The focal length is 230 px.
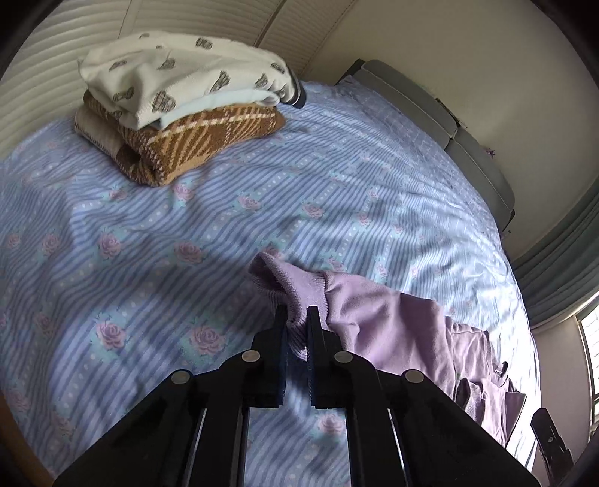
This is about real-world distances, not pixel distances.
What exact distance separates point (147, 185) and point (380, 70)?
194.2cm

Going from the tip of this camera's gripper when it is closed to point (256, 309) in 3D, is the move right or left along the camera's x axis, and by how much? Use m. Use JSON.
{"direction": "left", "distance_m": 0.028}

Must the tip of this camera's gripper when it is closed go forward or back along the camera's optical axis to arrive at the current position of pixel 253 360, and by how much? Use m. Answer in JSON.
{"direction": "back", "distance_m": 0.055}

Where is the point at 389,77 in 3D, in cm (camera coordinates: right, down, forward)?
(72.4, -137.4, 128.5)

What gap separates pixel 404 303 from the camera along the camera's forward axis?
0.682 feet

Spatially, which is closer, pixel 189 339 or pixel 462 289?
pixel 189 339

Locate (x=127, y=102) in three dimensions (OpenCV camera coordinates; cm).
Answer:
(-13.5, -12.2, 11.6)

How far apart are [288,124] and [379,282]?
296 millimetres

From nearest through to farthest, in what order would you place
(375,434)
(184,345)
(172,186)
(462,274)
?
(375,434) → (184,345) → (172,186) → (462,274)

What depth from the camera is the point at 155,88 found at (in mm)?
110

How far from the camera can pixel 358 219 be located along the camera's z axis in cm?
26.8

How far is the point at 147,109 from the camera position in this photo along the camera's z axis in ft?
0.357

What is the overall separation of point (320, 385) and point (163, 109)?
0.187 m

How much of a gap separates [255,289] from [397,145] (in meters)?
0.741

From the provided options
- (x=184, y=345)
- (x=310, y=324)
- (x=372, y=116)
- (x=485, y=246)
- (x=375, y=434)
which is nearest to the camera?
(x=375, y=434)

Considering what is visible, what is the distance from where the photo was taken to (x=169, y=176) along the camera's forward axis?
0.171 m

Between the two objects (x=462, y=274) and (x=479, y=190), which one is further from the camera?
(x=479, y=190)

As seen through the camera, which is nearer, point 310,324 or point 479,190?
point 310,324

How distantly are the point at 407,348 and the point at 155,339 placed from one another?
0.695 ft

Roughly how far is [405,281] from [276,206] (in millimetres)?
175

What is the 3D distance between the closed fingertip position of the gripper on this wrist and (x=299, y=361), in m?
0.039

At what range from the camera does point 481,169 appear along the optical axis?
1.324 metres

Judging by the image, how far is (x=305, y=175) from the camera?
274mm

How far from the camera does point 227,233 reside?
184 mm

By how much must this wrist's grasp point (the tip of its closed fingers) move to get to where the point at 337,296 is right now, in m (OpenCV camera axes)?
(0.032, -0.003, 0.043)

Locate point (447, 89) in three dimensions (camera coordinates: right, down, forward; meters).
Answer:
(1.307, -1.422, 1.273)

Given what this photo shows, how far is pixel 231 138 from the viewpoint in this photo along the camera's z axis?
227 millimetres
